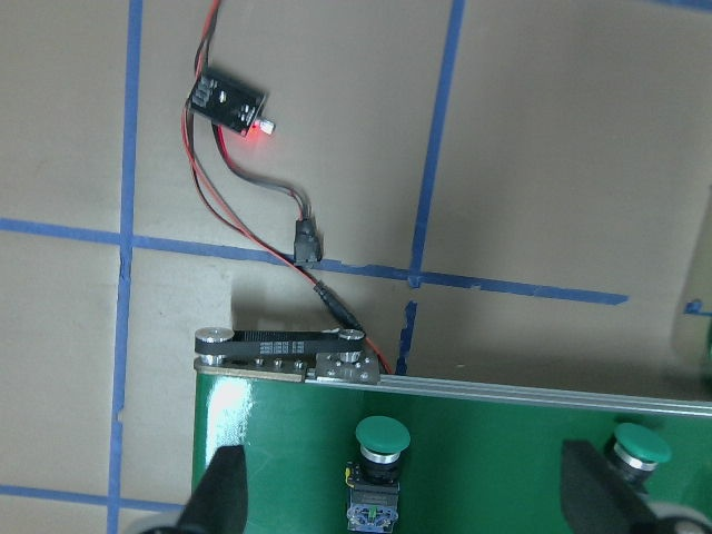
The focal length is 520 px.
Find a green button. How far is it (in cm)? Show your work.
Pixel: (382, 434)
Opposite edges: (356, 434), (408, 434)
Size in pixels = 408 - 356 = 52 px
Real size ~ 3.9 cm
Distance = focal length * real size / size in pixels = 520 * 3.9 / 52 = 39.0 cm
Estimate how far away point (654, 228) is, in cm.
43.5
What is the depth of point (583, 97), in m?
0.414
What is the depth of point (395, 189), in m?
0.424
